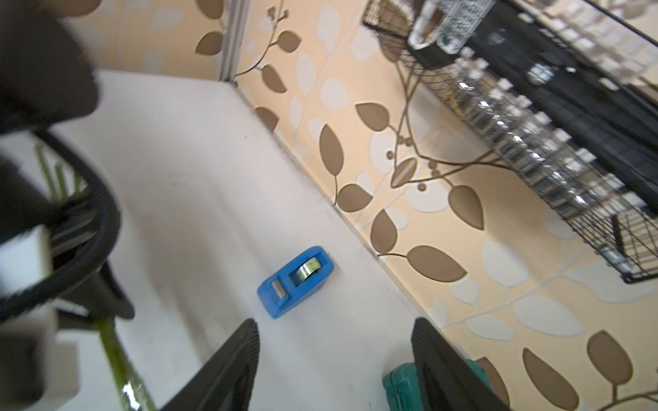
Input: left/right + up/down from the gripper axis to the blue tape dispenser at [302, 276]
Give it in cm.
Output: The gripper should go 5.1 centimetres left and 16.8 centimetres down.
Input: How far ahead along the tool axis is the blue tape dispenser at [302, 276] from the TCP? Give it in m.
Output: Approximately 0.208 metres.
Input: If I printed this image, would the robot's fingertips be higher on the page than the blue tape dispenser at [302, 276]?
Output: No.
